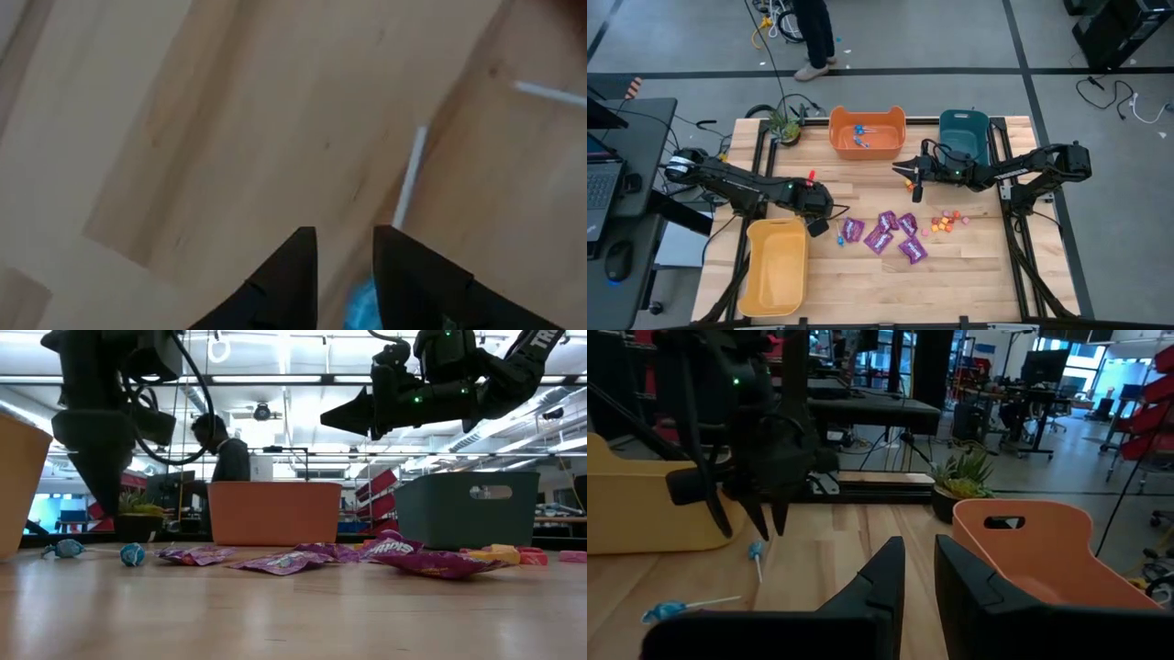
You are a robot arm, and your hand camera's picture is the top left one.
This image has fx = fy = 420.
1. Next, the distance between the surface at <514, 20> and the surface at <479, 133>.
3.8cm.
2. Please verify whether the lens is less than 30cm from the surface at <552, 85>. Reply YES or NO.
YES.
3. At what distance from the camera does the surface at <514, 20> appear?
13.8cm.
